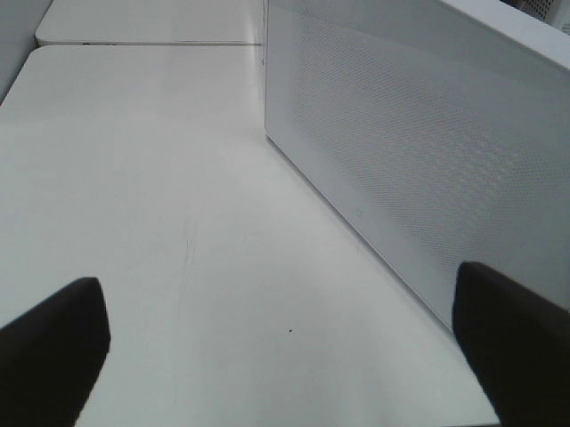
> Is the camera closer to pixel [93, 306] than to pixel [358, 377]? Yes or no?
Yes.
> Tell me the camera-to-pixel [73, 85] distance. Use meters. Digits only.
0.620
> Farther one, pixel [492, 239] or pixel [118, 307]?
pixel [118, 307]
